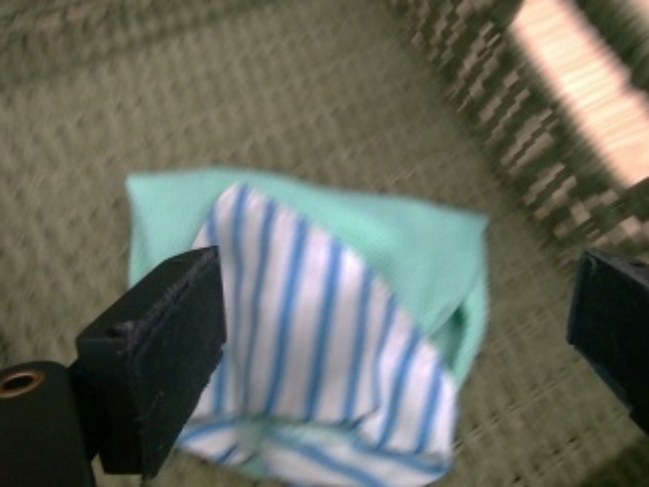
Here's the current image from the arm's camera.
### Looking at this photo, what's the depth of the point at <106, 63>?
I'd estimate 25.0 centimeters.

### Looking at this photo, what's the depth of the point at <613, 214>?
I'd estimate 16.5 centimeters.

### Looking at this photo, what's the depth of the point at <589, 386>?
I'd estimate 20.0 centimeters.

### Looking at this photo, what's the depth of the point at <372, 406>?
I'd estimate 18.0 centimeters.

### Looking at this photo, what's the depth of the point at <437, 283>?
I'd estimate 20.0 centimeters.

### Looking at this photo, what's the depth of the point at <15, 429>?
I'd estimate 5.4 centimeters.

